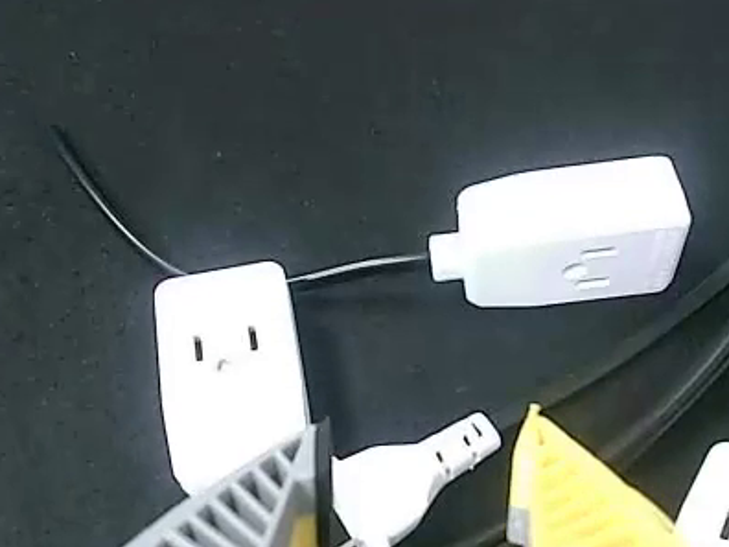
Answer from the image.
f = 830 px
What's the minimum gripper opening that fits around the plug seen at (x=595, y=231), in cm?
Approximately 3.1 centimetres.
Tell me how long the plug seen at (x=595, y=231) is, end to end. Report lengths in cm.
Approximately 5.6 centimetres.
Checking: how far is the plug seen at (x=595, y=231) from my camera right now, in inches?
Approximately 7.1 inches.
